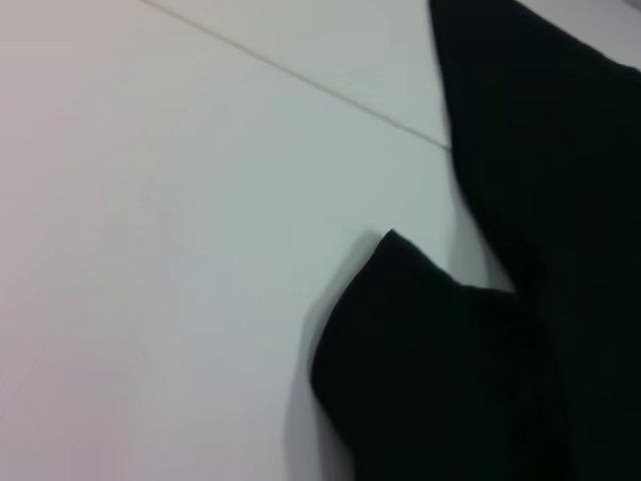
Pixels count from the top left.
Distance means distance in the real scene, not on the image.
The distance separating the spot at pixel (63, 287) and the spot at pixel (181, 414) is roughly 2.2 in.
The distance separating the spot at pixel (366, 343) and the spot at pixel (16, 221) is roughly 5.4 in.
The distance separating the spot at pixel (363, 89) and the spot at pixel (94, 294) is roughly 9.0 in.
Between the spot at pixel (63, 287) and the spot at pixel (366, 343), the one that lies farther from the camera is the spot at pixel (366, 343).
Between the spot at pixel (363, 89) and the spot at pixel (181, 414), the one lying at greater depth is the spot at pixel (363, 89).
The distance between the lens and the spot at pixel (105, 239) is 8.7 in.
